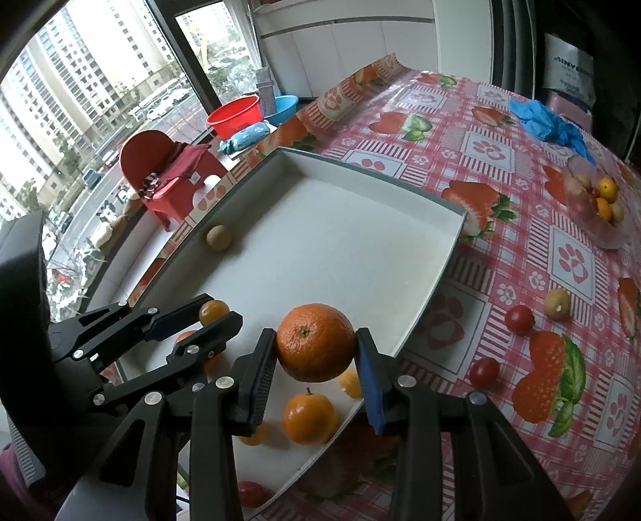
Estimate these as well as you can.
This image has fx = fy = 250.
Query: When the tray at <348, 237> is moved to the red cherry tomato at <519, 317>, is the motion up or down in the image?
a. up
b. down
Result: b
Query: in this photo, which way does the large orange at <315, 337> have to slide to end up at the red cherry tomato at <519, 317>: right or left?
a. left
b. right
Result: b
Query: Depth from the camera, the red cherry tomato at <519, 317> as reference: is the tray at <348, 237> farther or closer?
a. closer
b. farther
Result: b
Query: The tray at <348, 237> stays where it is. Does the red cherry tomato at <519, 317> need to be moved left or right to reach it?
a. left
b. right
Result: a
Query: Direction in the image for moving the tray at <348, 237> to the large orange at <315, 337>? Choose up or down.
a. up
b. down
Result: b
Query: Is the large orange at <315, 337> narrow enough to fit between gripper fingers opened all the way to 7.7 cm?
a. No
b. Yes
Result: b
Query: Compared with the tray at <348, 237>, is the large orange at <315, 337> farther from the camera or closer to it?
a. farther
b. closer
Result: b
